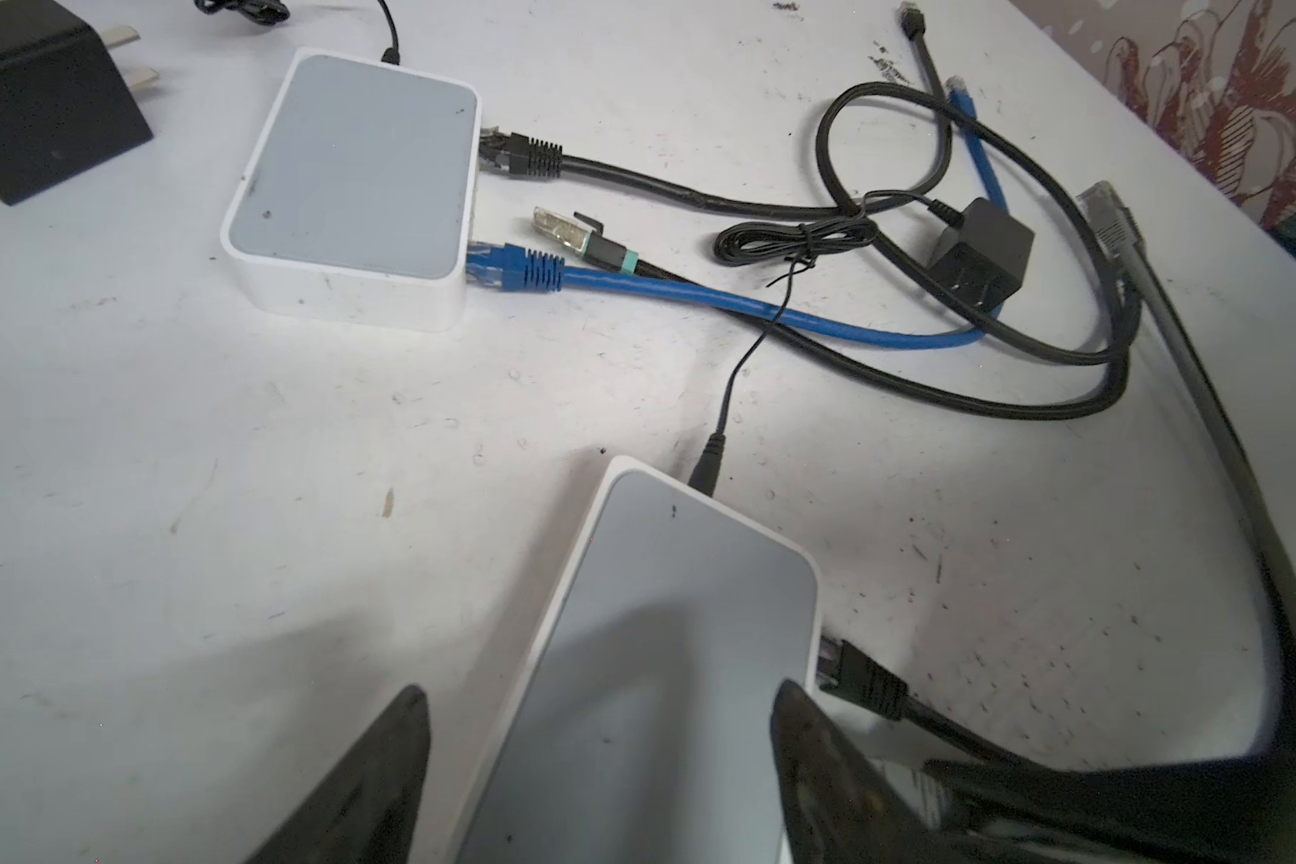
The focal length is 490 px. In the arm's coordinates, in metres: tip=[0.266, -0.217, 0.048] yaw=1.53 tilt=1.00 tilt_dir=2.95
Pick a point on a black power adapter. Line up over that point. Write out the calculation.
Black power adapter: at (17, 98)
Spot straight below the gripper: (573, 709)
Error right in the picture ≈ -0.169 m
Error up in the picture ≈ 0.147 m
Picture right, in the arm's axes = (cos(yaw), sin(yaw)) = (cos(1.53), sin(1.53)) = (0.041, 0.999)
Picture up, in the arm's axes = (-sin(yaw), cos(yaw)) = (-0.999, 0.041)
Move = error right · picture right + error up · picture up = -0.169 · (0.041, 0.999) + 0.147 · (-0.999, 0.041) = (-0.154, -0.163) m
Goal = tip + move = (0.266, -0.217) + (-0.154, -0.163) = (0.112, -0.380) m
Distance to move = √((-0.154)² + (-0.163)²) = 0.224 m
Lined up to begin with (within 0.02 m)? 0.224 ≥ 0.02, so no
